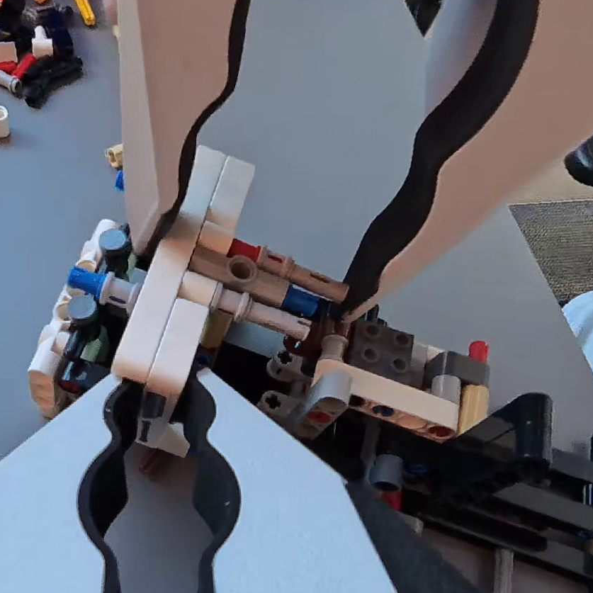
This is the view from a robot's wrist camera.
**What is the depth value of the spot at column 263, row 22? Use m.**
Roughly 0.314 m from the viewpoint.

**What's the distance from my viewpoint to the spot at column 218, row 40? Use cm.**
Roughly 10.7 cm.

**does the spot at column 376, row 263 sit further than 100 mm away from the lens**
yes

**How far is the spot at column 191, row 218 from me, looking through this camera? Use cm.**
I'd say 14.5 cm.

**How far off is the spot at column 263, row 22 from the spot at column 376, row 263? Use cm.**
Looks like 21.6 cm.

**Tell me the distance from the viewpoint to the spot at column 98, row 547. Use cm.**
Around 7.4 cm.

